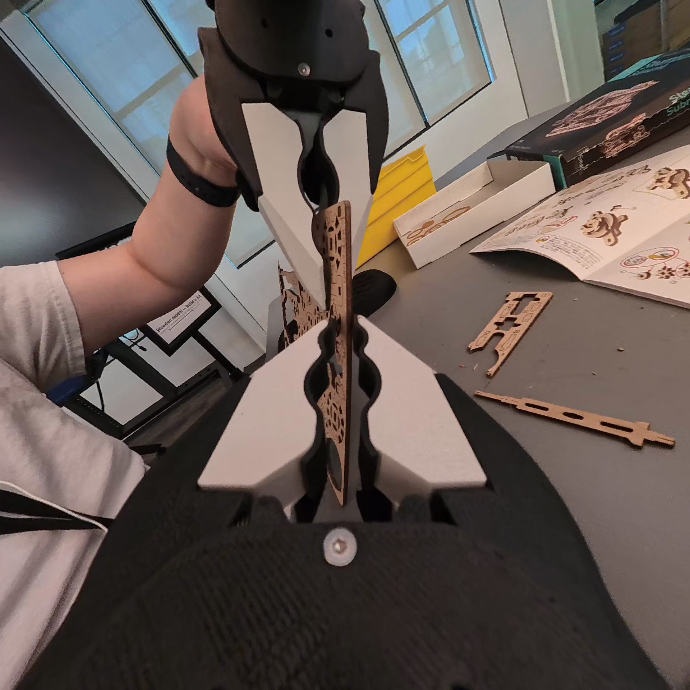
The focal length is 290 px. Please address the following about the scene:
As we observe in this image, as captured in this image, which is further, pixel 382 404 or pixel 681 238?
pixel 681 238

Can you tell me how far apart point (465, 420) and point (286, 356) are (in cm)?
6.2

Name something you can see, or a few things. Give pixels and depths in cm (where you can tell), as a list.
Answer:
- yellow bin (403,201): 50.6 cm
- instruction booklet (597,242): 20.6 cm
- kit box (616,123): 27.8 cm
- slotted strip (575,418): 13.9 cm
- white box tray (474,209)

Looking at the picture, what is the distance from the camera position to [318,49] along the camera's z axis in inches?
5.46

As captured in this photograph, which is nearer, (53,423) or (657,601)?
(657,601)

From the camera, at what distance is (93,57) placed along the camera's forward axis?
210.8cm

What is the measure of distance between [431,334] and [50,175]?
5.262ft

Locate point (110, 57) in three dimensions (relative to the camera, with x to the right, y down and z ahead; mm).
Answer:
(-1723, -2111, 2127)

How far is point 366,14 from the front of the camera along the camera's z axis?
2363 mm

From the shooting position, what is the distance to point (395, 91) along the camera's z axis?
259.1 centimetres

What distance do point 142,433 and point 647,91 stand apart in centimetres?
365.2

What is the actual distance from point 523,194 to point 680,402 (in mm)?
285

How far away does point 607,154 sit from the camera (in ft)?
0.957

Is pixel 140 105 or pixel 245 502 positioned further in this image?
pixel 140 105

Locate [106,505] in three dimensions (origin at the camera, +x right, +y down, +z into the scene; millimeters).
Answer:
(-214, 143, 259)

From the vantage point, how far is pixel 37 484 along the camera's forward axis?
23.0 cm

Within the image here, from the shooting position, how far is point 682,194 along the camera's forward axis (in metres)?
0.196

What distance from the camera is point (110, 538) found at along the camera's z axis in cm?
5.5
